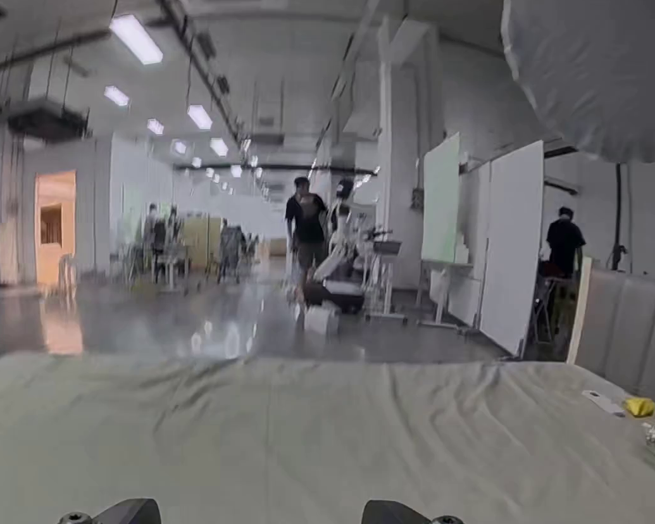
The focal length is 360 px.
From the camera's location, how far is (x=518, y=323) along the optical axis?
9.103 feet

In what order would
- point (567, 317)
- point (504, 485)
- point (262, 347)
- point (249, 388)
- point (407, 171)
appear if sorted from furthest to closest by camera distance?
point (407, 171), point (567, 317), point (262, 347), point (249, 388), point (504, 485)

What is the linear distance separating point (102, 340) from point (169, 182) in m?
5.423

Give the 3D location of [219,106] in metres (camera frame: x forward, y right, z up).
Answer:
(6.984, -2.066, 3.332)

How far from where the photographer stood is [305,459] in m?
0.496

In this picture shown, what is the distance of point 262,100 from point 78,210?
4530 millimetres

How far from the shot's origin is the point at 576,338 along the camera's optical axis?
45.01 inches

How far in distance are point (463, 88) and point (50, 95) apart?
797.0 cm

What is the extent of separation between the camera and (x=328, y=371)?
2.953 ft

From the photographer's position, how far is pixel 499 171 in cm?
331.2

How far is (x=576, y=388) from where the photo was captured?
886 mm

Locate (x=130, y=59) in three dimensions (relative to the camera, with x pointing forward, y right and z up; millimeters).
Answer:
(5664, -3462, 4151)

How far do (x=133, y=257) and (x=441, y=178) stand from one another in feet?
17.781

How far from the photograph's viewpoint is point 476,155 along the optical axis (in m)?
6.882

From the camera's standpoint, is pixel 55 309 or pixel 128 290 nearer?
pixel 55 309

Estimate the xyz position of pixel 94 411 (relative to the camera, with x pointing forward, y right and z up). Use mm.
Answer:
(551, -448, -274)

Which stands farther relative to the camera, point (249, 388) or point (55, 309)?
point (55, 309)

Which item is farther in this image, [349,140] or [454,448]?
[349,140]

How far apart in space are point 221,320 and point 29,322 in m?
2.329

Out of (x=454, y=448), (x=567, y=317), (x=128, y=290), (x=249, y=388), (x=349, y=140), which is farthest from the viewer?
(x=349, y=140)

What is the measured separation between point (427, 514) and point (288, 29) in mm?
7273

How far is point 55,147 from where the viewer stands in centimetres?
582.4

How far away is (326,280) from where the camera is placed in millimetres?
4299
